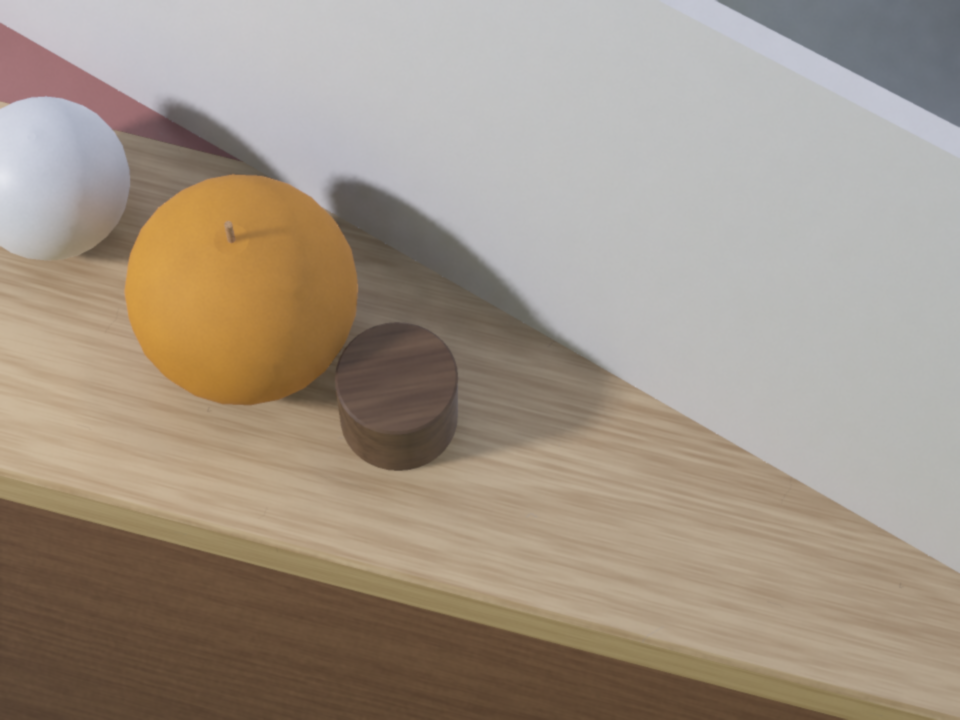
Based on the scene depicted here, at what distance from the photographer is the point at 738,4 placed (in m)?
0.749

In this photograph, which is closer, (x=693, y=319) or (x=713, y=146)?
(x=713, y=146)

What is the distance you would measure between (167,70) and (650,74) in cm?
23.5

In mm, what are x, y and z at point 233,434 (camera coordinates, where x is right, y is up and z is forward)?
(-85, -26, 676)

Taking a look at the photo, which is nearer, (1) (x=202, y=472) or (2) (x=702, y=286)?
(2) (x=702, y=286)

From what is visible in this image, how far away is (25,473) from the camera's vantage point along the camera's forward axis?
0.669m

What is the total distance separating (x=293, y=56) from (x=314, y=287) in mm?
74

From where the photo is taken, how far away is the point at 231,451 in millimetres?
673

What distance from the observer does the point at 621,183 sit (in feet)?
1.883

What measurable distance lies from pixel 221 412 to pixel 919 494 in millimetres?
237

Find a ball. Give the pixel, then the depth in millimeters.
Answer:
(58, 178), 658 millimeters

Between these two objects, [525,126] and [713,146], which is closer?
[713,146]

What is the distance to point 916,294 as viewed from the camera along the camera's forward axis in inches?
20.92

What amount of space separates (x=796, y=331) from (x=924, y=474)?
6.9 centimetres

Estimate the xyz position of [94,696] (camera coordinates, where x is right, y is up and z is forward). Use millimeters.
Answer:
(-297, -259, 1512)

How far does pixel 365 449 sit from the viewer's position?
2.167ft

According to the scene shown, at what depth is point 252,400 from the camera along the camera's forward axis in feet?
2.127

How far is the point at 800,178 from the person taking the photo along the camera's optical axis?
517 millimetres
